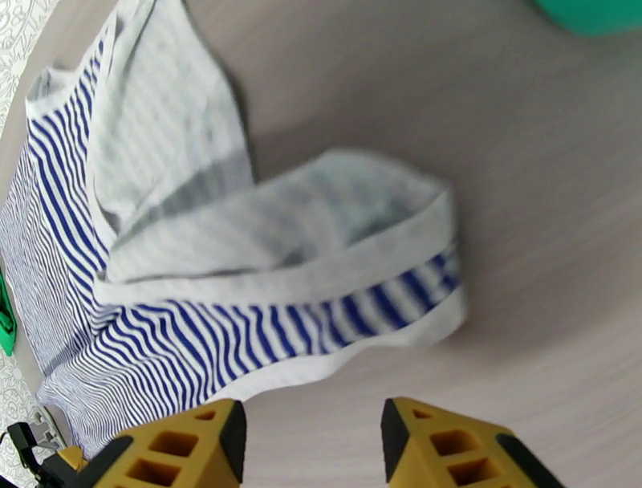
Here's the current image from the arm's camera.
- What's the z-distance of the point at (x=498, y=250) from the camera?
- 93 mm
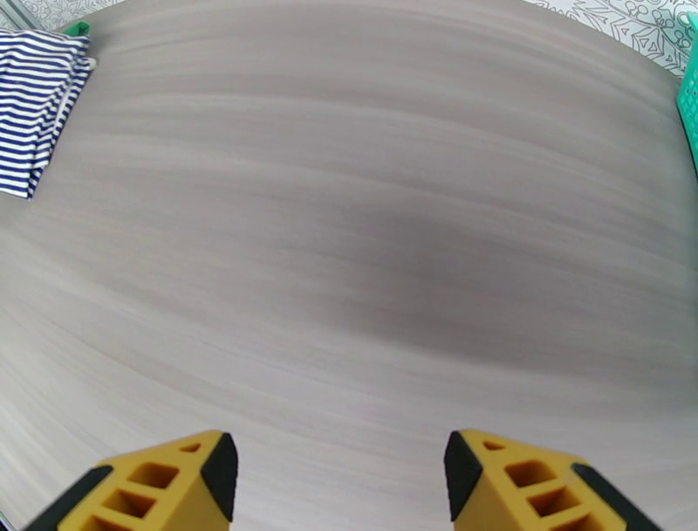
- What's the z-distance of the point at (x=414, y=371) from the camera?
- 189 mm
